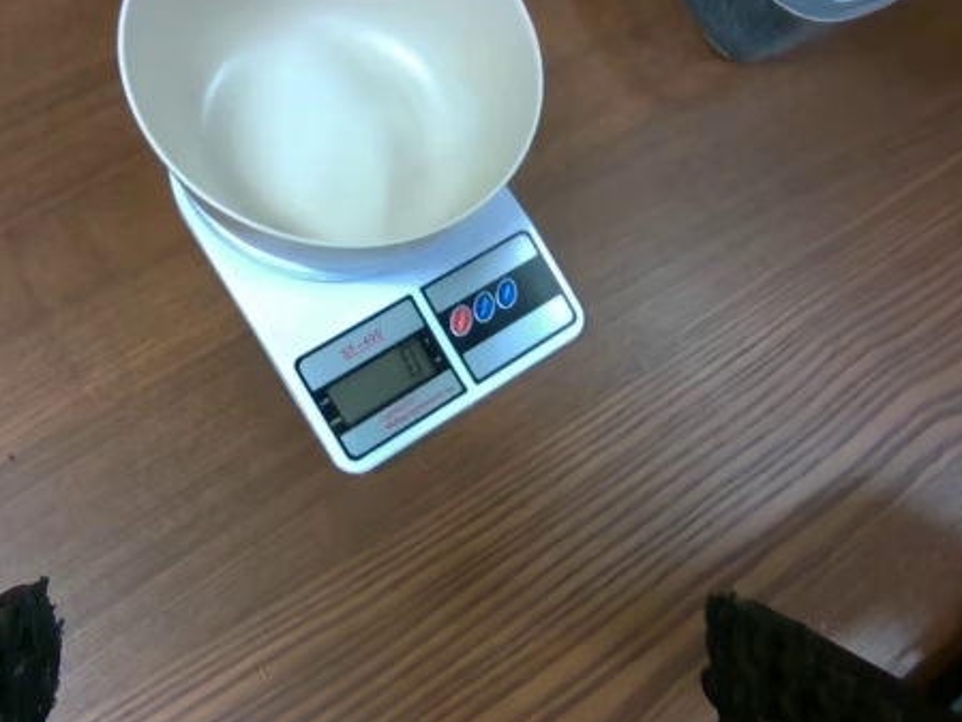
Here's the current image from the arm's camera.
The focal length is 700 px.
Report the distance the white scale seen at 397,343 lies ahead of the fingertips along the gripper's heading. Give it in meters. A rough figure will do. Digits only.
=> 0.24
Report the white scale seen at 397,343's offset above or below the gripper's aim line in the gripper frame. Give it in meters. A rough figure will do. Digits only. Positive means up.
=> -0.06
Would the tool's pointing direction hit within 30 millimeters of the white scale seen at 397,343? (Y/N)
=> N.
